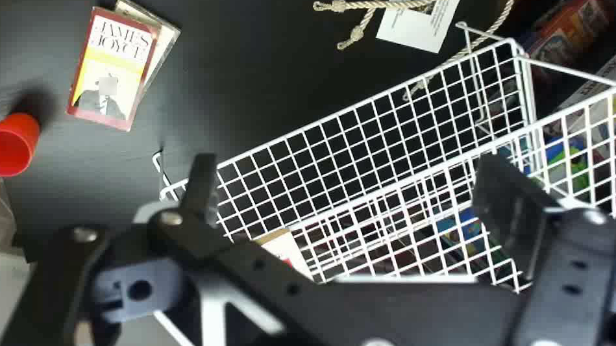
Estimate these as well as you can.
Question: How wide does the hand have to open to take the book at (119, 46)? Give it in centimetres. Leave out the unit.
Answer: 10.4

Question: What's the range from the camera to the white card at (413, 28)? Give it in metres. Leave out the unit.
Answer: 0.841

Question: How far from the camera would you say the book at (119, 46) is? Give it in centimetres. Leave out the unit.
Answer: 74.9

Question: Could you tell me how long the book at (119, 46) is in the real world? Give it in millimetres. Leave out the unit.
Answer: 181

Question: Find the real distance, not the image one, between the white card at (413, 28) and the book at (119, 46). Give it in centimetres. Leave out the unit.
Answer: 50.5

